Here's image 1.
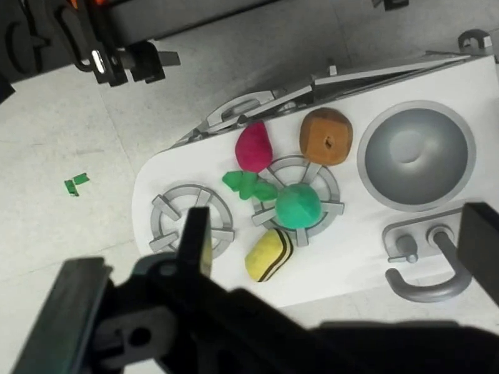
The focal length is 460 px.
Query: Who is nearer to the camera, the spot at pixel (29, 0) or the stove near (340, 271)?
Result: the spot at pixel (29, 0)
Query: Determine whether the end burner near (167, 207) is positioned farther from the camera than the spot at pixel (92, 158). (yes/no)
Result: no
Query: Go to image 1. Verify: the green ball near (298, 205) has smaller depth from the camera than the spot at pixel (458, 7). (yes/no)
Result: yes
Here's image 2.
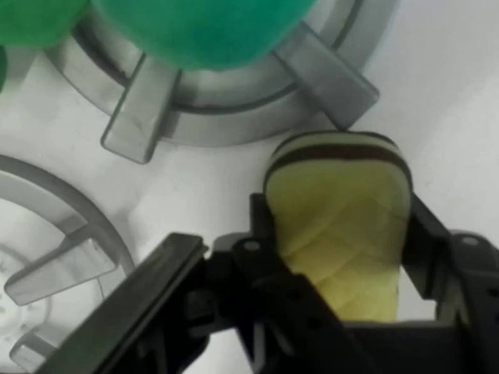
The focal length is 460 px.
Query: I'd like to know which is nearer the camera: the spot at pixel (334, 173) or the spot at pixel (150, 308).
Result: the spot at pixel (150, 308)
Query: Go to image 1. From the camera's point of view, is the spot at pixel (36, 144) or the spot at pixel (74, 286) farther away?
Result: the spot at pixel (36, 144)
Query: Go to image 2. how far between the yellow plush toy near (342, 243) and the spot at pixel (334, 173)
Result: 22 millimetres
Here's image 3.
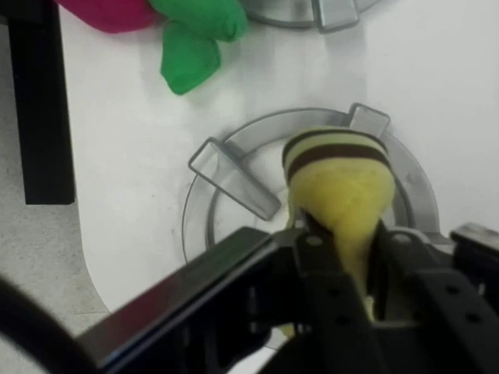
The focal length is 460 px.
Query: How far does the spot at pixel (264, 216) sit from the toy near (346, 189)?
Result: 81 millimetres
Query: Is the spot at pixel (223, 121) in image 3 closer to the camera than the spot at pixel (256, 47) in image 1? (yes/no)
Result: yes
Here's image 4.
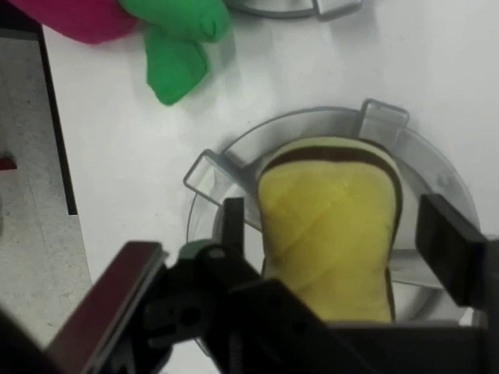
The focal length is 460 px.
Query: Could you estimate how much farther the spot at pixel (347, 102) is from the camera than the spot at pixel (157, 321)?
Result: 86 millimetres
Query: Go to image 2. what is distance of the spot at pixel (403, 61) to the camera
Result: 162 millimetres
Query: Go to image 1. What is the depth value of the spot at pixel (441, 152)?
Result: 661 millimetres
